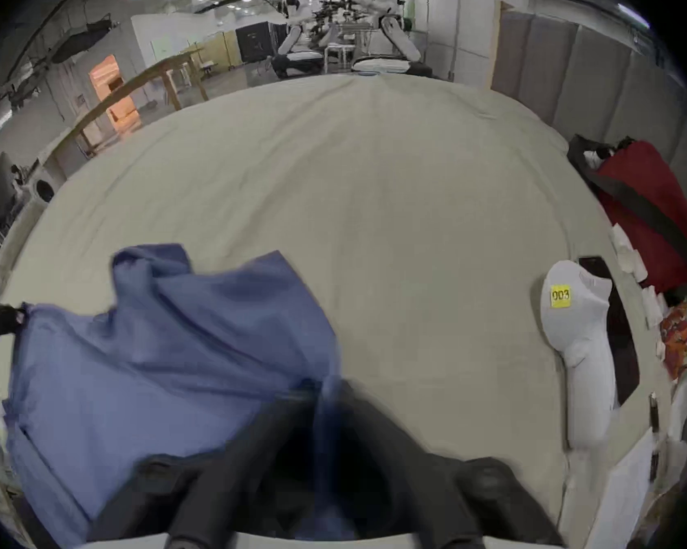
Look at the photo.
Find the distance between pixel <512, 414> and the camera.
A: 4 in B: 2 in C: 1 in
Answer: A: 4 in
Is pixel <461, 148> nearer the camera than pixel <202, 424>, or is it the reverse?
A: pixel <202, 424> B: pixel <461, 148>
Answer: A: pixel <202, 424>
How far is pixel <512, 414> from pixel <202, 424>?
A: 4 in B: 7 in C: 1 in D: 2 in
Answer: B: 7 in
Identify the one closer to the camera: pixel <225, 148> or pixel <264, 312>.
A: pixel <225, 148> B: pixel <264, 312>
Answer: B: pixel <264, 312>
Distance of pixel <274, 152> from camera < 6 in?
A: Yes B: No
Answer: B: No
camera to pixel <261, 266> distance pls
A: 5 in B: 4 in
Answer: A: 5 in
